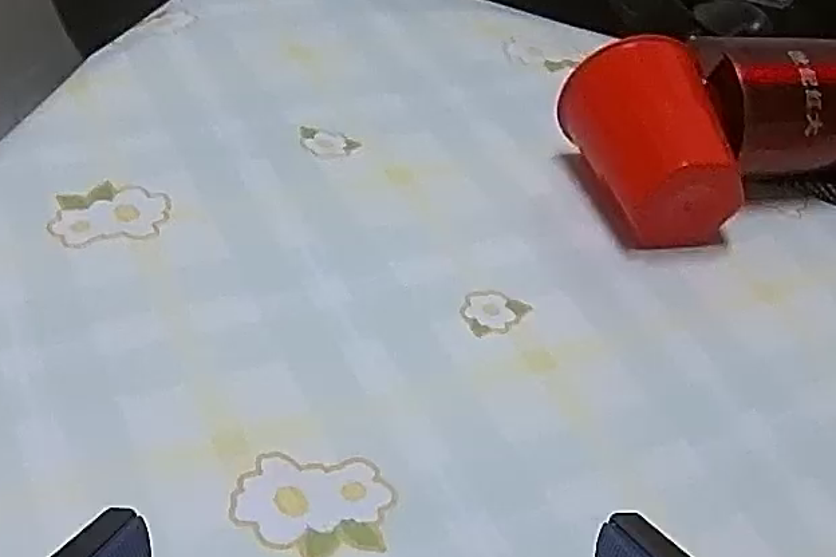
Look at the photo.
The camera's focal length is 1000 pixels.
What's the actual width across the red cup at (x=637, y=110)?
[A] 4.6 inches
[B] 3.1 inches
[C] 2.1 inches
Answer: C
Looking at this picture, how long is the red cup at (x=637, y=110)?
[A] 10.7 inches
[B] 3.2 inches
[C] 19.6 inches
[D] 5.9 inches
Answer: B
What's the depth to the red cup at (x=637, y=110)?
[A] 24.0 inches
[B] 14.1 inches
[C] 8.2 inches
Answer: B
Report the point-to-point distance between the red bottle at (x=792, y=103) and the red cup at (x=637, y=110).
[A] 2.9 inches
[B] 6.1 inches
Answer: A
